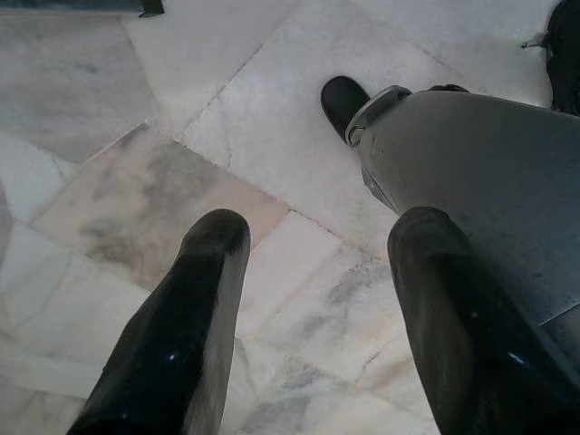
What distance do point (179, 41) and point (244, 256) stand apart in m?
0.527

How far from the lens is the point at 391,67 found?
53.8 cm

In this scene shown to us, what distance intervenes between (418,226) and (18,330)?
930 mm

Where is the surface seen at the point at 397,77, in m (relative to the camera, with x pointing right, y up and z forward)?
(0.156, 0.211, 0.542)

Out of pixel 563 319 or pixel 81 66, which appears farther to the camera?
pixel 81 66

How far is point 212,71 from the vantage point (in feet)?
1.774

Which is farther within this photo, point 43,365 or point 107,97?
point 43,365

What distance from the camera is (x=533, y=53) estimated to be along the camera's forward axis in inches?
20.43

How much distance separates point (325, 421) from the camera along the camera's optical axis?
30.52 inches

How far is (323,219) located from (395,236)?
20.61 inches

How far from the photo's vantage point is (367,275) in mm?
650

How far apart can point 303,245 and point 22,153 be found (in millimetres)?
494

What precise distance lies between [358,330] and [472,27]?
53.3 centimetres

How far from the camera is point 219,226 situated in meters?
0.089

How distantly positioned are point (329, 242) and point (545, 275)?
21.61 inches

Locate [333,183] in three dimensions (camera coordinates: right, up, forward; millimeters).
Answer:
(67, 57, 595)

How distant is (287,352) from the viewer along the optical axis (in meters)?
0.712

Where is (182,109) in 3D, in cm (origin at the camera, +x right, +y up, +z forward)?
(-17.1, 16.9, 56.0)

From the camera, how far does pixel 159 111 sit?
562 mm

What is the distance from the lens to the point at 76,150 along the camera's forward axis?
1.927 feet

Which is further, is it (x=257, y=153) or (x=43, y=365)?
(x=43, y=365)

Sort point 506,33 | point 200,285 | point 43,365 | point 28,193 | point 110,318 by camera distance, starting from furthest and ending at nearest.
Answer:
point 43,365, point 110,318, point 28,193, point 506,33, point 200,285

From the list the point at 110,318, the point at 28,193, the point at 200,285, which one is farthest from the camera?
the point at 110,318
